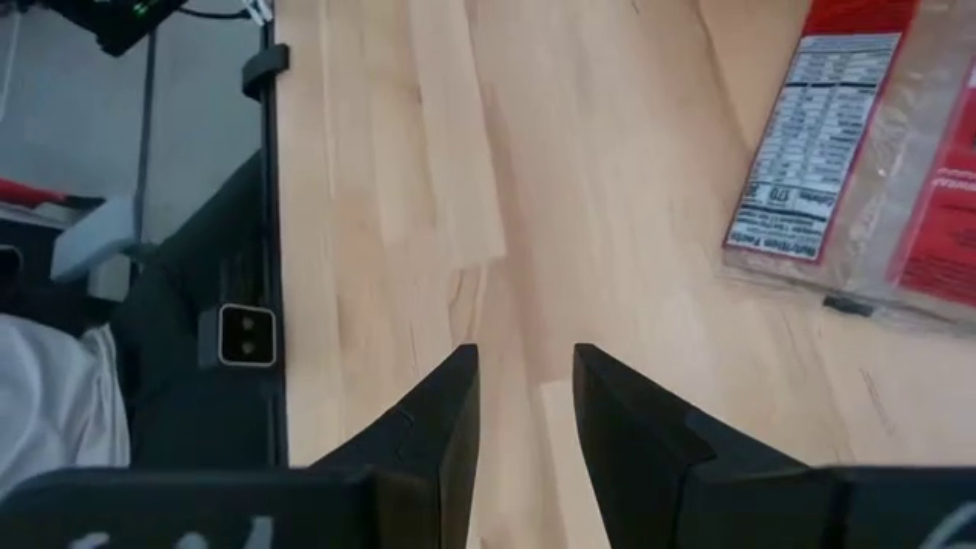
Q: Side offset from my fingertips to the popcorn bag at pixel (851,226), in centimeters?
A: Right: 15 cm
